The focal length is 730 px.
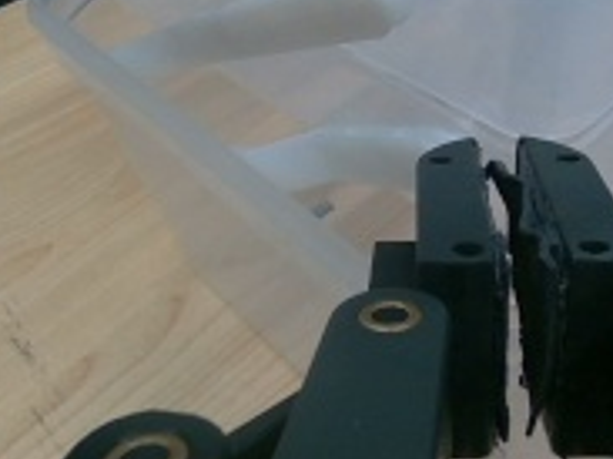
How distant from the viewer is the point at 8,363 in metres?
0.26

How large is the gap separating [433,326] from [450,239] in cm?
1.6

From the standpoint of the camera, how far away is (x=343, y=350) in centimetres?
7.1

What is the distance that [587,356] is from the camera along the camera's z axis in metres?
0.08

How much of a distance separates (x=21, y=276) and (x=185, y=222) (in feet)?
0.27

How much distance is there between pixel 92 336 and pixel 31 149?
114 millimetres

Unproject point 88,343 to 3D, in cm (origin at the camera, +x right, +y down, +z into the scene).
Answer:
(-6.9, 3.7, 25.7)

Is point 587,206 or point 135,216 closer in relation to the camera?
point 587,206

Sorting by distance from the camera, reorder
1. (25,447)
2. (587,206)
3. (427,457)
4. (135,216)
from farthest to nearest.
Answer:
1. (135,216)
2. (25,447)
3. (587,206)
4. (427,457)

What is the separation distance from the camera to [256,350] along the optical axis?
0.24 metres

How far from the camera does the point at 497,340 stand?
8.5cm

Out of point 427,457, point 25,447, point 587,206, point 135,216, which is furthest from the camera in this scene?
point 135,216

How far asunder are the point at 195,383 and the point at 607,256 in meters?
0.18

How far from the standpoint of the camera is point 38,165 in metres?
0.33

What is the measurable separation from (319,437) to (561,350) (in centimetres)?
3.6

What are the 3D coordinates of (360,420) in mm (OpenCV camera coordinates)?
(5, 16, 61)

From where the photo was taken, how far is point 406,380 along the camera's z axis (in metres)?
0.07

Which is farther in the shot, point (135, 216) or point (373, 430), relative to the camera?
point (135, 216)

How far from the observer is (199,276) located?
0.27 m

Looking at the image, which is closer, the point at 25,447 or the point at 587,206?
the point at 587,206

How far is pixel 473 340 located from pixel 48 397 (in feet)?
0.64

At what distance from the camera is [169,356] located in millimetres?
246

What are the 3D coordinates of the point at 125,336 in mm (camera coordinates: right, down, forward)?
(-58, 35, 255)
